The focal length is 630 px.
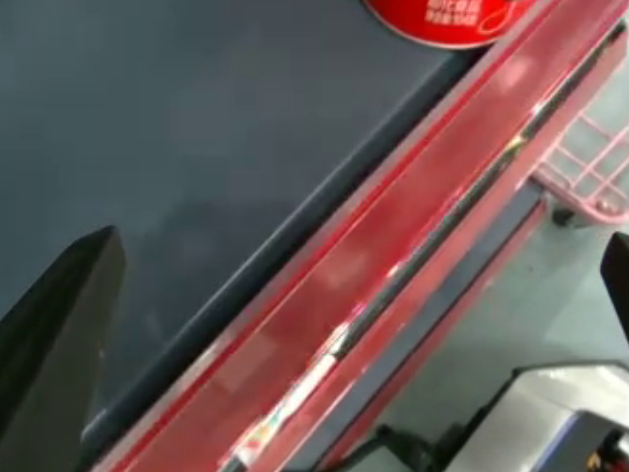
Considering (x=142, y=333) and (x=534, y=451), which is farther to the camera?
(x=534, y=451)

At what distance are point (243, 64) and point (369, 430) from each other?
90.5cm

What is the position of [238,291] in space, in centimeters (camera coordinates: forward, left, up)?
(18.5, 2.3, -1.7)

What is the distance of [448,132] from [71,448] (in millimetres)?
155

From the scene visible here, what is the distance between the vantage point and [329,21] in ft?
0.72

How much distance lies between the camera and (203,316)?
18.2cm

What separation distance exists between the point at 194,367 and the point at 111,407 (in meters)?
0.03

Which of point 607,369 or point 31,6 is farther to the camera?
point 607,369

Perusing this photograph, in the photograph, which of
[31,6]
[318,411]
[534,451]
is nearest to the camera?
[31,6]

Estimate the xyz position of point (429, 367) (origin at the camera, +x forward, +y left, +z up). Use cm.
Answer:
(109.1, -20.3, -23.6)

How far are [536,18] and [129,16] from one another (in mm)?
141

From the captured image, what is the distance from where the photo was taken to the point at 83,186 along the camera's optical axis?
0.656 feet

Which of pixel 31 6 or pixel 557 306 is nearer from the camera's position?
pixel 31 6

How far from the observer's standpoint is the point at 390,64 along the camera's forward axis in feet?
0.69

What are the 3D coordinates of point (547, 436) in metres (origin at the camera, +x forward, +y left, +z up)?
(0.850, -0.326, -0.282)

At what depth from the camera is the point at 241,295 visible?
0.607ft

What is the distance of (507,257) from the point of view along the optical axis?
1074 mm

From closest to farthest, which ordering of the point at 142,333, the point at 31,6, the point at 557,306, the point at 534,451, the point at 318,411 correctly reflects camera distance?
the point at 142,333, the point at 31,6, the point at 318,411, the point at 534,451, the point at 557,306

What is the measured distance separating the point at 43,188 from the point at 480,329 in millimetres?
1020

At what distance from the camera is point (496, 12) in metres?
0.20

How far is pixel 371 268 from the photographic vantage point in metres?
0.21

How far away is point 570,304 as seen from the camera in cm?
115.2

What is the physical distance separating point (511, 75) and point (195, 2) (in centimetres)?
11.3
